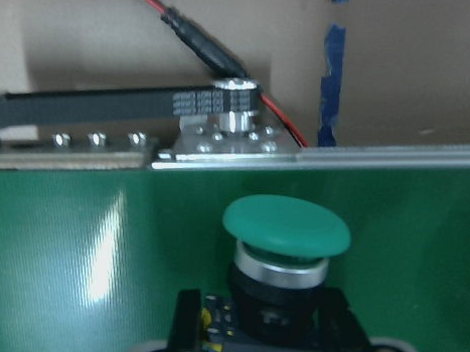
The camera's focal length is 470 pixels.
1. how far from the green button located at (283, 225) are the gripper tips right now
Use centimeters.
3.8 cm
